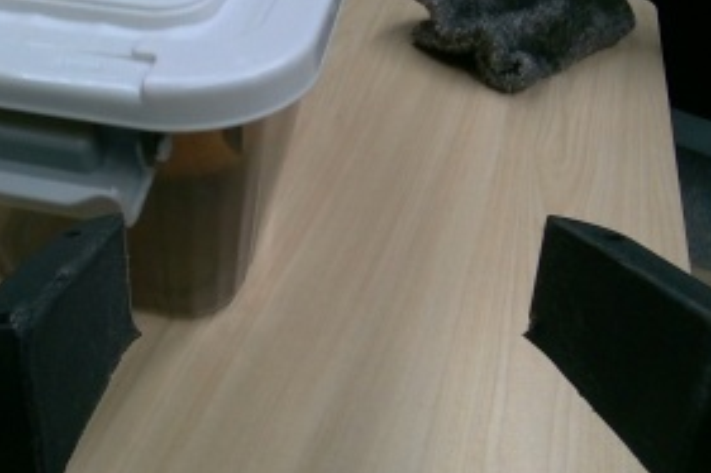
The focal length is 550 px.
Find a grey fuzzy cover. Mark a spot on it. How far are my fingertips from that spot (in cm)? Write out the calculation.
Where the fingertips would meet: pixel (332, 219), depth ≈ 11.2 cm
Grey fuzzy cover: pixel (517, 44), depth ≈ 37.3 cm
Forward = object depth - fingertip depth = 37.3 - 11.2 = 26.1 cm
Right of the fingertips ≈ 15.0 cm
Down from the fingertips ≈ -11.5 cm
Total distance = √(forward² + right² + down²) = √(26.1² + 15.0² + (-11.5)²) = 32.2 cm
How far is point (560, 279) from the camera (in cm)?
9.2
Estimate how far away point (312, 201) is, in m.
0.299
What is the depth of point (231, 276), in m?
0.231
